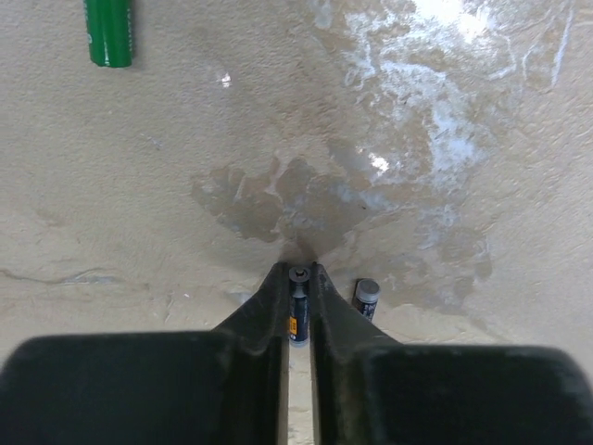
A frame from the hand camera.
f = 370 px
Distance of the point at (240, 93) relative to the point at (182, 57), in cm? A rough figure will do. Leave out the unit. 2
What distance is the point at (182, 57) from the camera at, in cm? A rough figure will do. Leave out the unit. 10
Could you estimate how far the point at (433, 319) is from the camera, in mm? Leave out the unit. 171
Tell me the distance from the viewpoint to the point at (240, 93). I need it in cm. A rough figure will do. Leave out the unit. 11
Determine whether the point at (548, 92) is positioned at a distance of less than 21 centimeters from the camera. Yes.
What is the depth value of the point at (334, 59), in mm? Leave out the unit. 103
